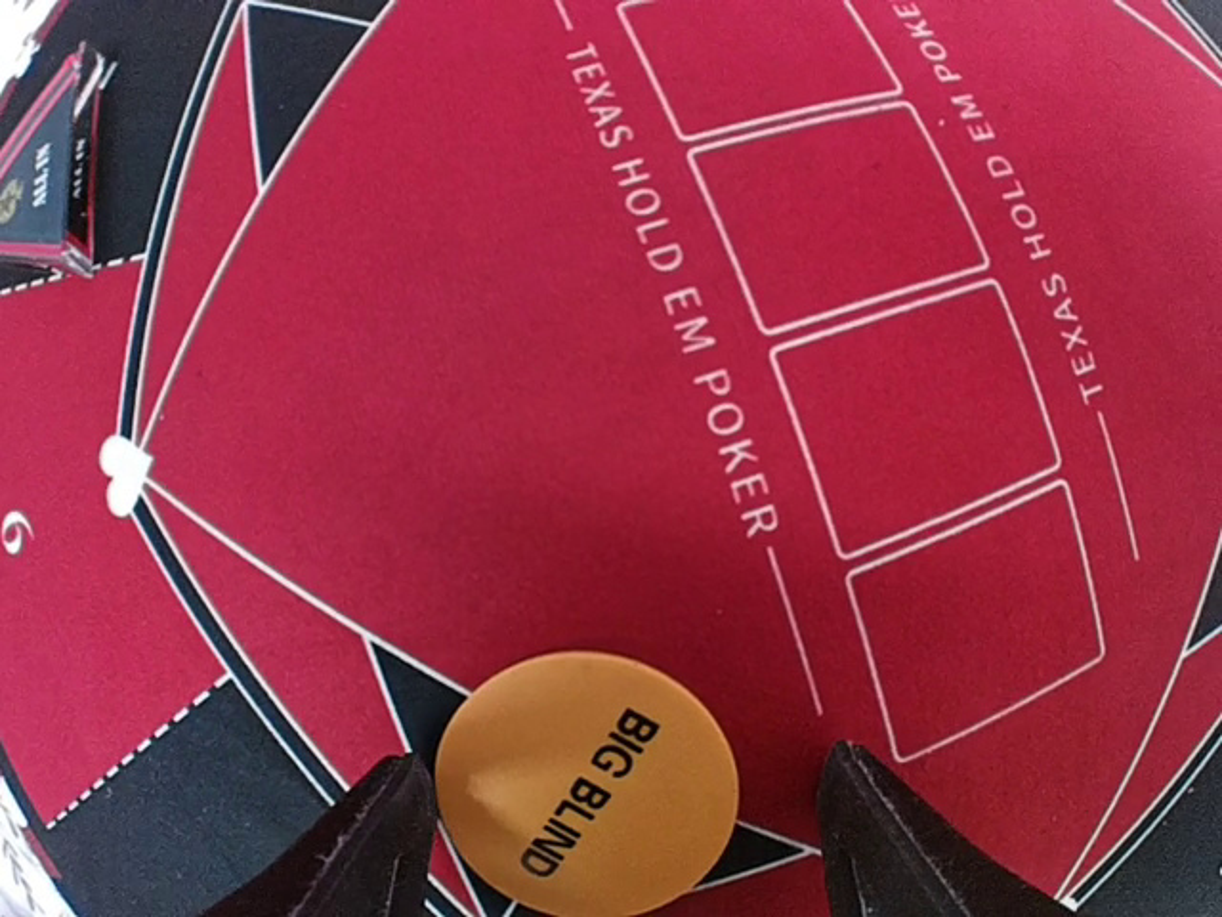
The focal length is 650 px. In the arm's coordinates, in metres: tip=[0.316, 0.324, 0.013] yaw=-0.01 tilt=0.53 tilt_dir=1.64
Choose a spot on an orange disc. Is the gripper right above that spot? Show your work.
Orange disc: at (587, 774)
Spot straight below the gripper: (623, 788)
Gap right in the picture: about -0.005 m
Gap up in the picture: about 0.004 m
Picture right, in the arm's axes = (cos(yaw), sin(yaw)) = (cos(-0.01), sin(-0.01)) = (1.000, -0.010)
Picture up, in the arm's axes = (-sin(yaw), cos(yaw)) = (0.010, 1.000)
Move = gap right * picture right + gap up * picture up = -0.005 * (1.000, -0.010) + 0.004 * (0.010, 1.000) = (-0.005, 0.004) m
Goal = tip + move = (0.316, 0.324) + (-0.005, 0.004) = (0.311, 0.328) m
Distance to move = sqrt((-0.005)^2 + 0.004^2) = 0.006 m
Lined up (within 0.02 m)? 0.006 < 0.02, so yes
